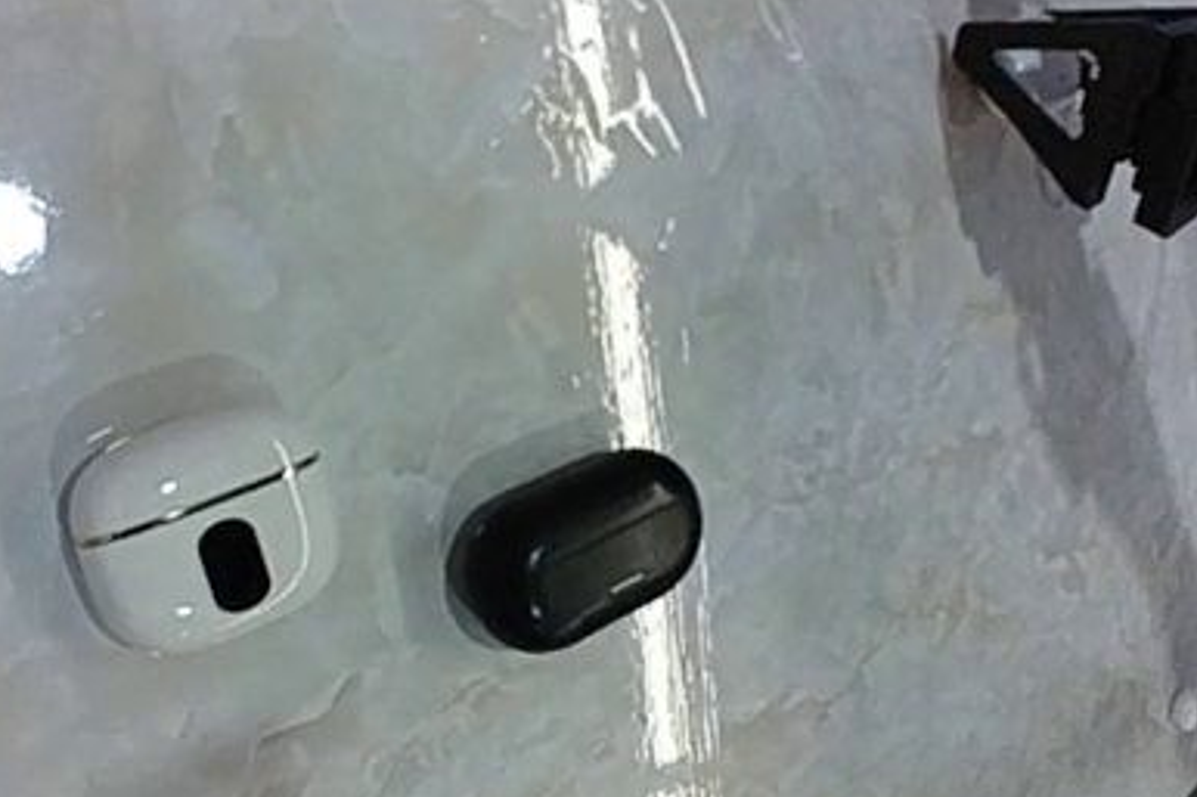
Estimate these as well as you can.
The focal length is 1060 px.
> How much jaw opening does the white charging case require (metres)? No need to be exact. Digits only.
0.05
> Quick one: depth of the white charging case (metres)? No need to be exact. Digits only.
0.20
